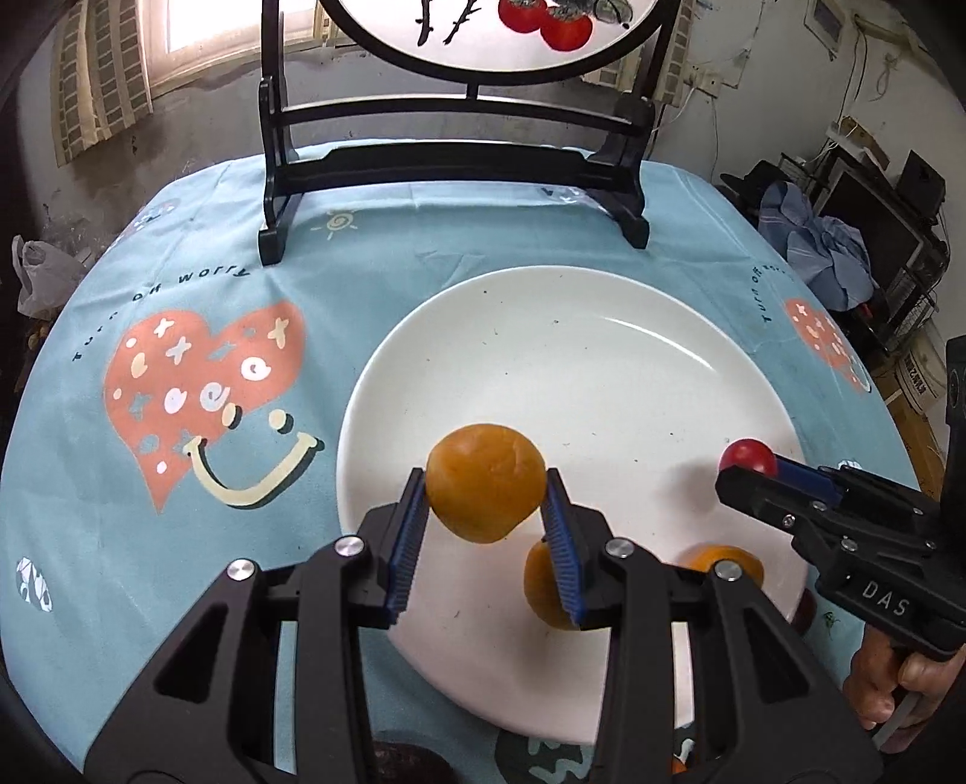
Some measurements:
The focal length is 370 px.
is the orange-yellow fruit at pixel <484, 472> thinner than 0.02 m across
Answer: No
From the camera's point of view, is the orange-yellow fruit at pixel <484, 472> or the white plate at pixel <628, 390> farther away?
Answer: The white plate
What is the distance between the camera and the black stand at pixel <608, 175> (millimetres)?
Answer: Approx. 338 mm
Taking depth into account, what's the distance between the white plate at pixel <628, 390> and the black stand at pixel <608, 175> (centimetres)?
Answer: Approx. 26.4 cm
